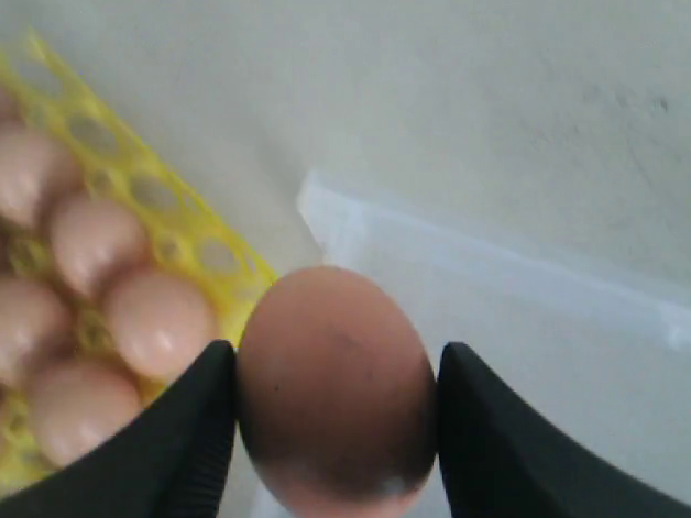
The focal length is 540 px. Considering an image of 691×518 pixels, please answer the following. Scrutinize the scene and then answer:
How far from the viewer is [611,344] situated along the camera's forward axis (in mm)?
278

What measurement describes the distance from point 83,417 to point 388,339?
0.16 meters

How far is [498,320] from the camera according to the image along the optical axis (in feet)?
0.93

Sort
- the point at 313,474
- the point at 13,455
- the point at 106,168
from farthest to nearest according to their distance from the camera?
the point at 106,168, the point at 13,455, the point at 313,474

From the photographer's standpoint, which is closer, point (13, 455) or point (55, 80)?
point (13, 455)

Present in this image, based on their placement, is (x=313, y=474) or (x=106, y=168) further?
(x=106, y=168)

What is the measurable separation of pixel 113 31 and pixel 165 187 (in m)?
0.12

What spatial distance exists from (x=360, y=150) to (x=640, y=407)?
0.633ft

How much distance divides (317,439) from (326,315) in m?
0.02

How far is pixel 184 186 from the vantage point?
0.28 meters

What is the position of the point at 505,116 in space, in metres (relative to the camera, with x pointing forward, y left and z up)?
(0.303, -0.090, 0.080)

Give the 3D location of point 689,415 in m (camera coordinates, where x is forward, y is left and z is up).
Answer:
(0.269, -0.166, -0.075)

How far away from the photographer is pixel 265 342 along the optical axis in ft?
0.35

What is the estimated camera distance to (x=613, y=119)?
0.981 ft

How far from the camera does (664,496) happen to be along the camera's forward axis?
0.07 meters

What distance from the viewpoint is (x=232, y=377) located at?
0.357ft

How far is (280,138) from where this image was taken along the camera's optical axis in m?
0.31

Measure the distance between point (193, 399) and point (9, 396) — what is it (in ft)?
0.62

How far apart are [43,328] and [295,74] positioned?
7.38 inches

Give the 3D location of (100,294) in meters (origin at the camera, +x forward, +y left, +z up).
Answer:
(0.235, 0.105, -0.015)

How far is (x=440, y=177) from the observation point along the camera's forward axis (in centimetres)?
29.6

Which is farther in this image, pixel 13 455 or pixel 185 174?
pixel 185 174

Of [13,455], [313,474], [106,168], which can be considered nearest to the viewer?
[313,474]
